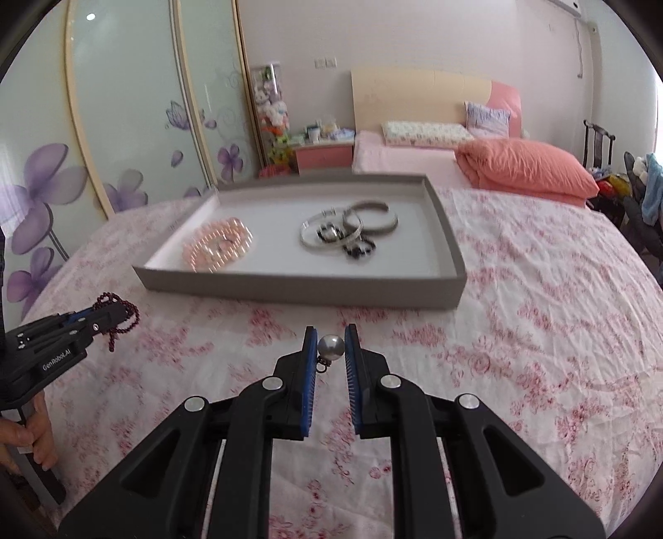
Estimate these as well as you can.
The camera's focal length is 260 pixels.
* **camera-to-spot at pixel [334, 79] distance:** 1682 millimetres
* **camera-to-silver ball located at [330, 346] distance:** 117 millimetres
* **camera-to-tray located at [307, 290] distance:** 192 millimetres
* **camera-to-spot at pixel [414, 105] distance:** 1669 millimetres
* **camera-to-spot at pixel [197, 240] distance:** 293 millimetres
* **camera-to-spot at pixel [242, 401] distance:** 64 millimetres
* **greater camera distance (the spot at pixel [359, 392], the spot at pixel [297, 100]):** the spot at pixel [297, 100]
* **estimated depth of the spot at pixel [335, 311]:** 200 millimetres
